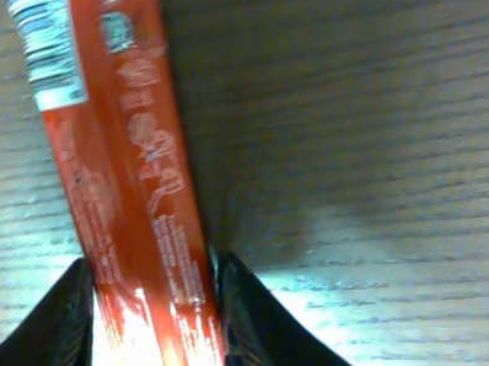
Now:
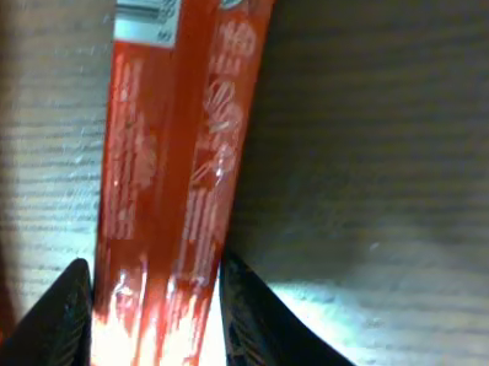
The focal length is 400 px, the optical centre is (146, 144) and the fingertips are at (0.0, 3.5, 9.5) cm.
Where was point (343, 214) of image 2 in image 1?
[280, 225]
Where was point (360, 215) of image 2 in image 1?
[296, 224]
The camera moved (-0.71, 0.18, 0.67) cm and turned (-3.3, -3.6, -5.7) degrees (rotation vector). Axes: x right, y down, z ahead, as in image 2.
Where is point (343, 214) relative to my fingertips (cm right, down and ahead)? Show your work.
In image 1: (280, 225)
Lens distortion: small
With the camera's turn undone = (280, 225) rotated by (3.3, 3.6, 5.7) degrees = (299, 217)
Shift in x = 299 - 343 = -44 px
Pixels from centre = 299 - 146 = 153 px
Depth = (focal length * move right - pixels from centre * move ahead) / shift = (400 * (-0.71) - 153 * 0.67) / (-44) = (-284 - 102.51) / (-44) = -386.51 / (-44) = 8.8 cm
Right of the camera = (x - centre x) * depth / focal length = (343 - 146) * 8.8 / 400 = 4.3 cm
Down from the camera = (y - centre y) * depth / focal length = (214 - 144) * 8.8 / 400 = 1.5 cm
From the fingertips = (right, down, depth) - fingertips = (4.3, 1.5, 8.8) - (0.0, 3.5, 9.5) = (4.3, -2.0, -0.7) cm
Would closing now pinch that exact spot? no
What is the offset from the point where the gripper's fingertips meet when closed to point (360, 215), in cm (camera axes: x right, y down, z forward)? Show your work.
In image 1: (296, 224)
Lens distortion: small
With the camera's turn undone = (296, 224) rotated by (3.3, 3.6, 5.7) degrees = (316, 218)
Shift in x = 316 - 360 = -44 px
Pixels from centre = 316 - 146 = 170 px
Depth = (focal length * move right - pixels from centre * move ahead) / shift = (400 * (-0.71) - 170 * 0.67) / (-44) = (-284 - 113.9) / (-44) = -397.9 / (-44) = 9.0 cm
Right of the camera = (x - centre x) * depth / focal length = (360 - 146) * 9.0 / 400 = 4.8 cm
Down from the camera = (y - centre y) * depth / focal length = (215 - 144) * 9.0 / 400 = 1.6 cm
From the fingertips = (right, down, depth) - fingertips = (4.8, 1.6, 9.0) - (0.0, 3.5, 9.5) = (4.8, -1.9, -0.5) cm
Would closing now pinch that exact spot? no
